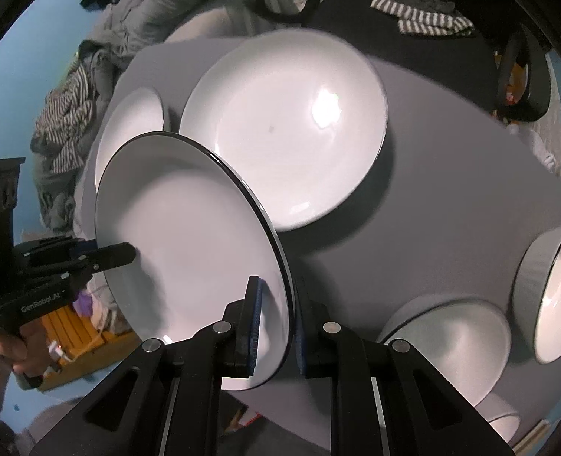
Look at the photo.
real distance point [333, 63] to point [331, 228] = 12.6 cm
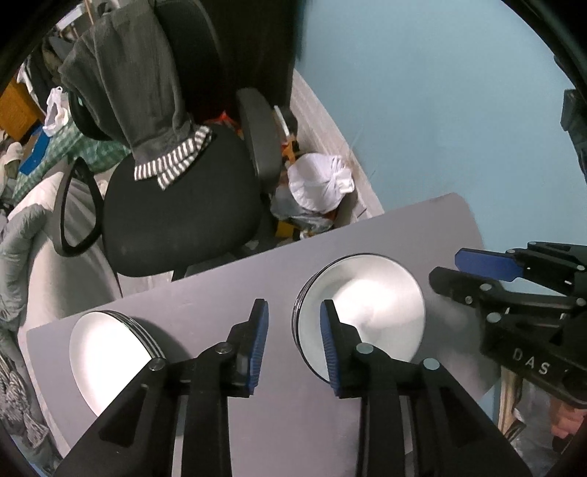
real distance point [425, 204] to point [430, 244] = 6.3 cm
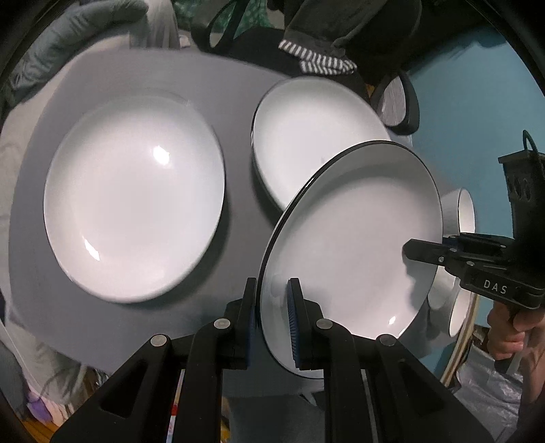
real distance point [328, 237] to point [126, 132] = 19.4 cm
